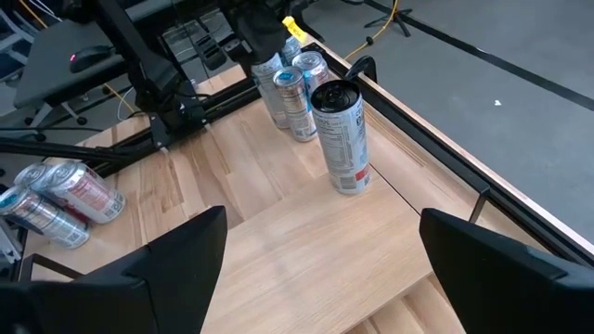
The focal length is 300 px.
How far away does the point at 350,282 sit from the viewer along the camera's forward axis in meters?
0.350

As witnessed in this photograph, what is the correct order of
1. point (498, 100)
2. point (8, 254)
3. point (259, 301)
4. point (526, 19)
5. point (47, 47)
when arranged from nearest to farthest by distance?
point (259, 301) → point (8, 254) → point (47, 47) → point (498, 100) → point (526, 19)

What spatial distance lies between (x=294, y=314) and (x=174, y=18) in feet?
2.968

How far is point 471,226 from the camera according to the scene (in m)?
0.087

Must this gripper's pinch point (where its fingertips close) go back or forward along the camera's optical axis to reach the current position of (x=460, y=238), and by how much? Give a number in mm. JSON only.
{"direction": "back", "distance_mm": 26}

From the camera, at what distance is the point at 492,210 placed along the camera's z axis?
40.7cm

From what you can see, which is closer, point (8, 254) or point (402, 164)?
point (402, 164)

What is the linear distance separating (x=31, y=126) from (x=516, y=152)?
3.521 metres

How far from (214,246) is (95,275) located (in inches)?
1.37

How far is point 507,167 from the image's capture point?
53.99 inches

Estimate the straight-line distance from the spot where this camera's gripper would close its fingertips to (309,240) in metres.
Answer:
0.298

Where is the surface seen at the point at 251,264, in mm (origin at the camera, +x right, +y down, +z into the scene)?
(-66, 129, 394)

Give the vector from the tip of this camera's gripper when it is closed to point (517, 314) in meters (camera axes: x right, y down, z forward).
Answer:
(0.037, 0.014, -0.044)

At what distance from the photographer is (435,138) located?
48.6cm

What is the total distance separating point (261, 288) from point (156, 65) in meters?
0.443

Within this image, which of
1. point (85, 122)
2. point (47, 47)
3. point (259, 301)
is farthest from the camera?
point (85, 122)

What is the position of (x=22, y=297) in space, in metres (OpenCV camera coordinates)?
(-0.033, 0.015, 0.035)

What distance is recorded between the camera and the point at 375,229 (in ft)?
1.261

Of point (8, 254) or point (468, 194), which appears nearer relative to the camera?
point (468, 194)

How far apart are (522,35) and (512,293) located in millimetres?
2469

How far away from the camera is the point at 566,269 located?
0.207ft

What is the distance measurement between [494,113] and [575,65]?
1.908ft

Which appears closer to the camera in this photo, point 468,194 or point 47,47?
point 468,194

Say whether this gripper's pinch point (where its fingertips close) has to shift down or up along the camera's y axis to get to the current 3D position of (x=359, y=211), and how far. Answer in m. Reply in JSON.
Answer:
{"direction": "down", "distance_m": 0.041}

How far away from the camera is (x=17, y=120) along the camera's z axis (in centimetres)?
264.0

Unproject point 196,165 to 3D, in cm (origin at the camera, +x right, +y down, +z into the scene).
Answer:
(-21.5, -0.3, 60.7)

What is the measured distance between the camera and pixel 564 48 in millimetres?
1758
